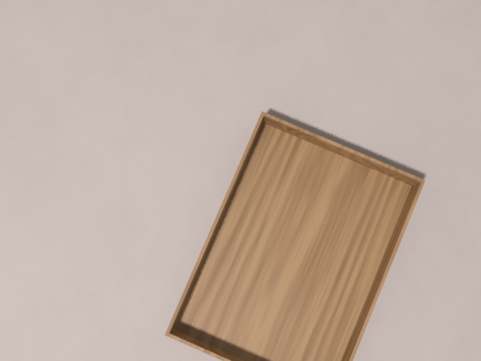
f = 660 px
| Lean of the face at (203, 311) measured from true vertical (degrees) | 90 degrees |
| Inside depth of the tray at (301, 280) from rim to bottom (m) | 0.023 m |
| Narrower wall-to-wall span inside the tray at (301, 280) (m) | 0.112 m |
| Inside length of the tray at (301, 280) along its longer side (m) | 0.154 m |
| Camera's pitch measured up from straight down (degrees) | 6 degrees |
